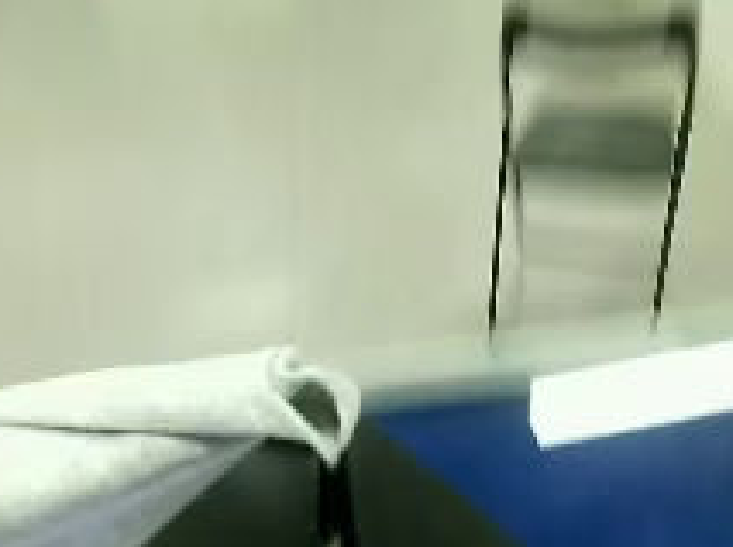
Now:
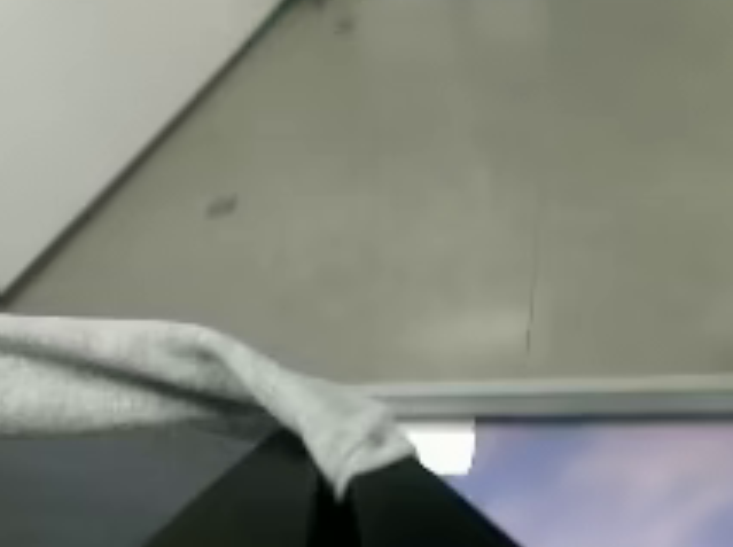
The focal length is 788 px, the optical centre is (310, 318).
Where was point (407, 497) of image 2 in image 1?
on the gripper
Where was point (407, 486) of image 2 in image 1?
on the gripper
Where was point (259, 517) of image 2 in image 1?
on the gripper
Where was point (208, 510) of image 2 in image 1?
on the gripper
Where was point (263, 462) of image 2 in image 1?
on the gripper
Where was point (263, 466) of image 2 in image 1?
on the gripper
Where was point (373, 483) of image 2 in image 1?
on the gripper
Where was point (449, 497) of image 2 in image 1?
on the gripper
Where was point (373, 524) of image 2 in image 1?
on the gripper
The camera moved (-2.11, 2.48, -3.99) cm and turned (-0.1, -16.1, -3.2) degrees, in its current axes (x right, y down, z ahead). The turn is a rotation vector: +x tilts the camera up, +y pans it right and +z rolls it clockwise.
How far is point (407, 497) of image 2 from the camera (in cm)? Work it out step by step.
Same point in image 1: it moves with the camera, so can't triangulate
Depth ≈ 11.7 cm
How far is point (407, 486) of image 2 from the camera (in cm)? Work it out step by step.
Same point in image 1: it moves with the camera, so can't triangulate
Depth ≈ 12.1 cm
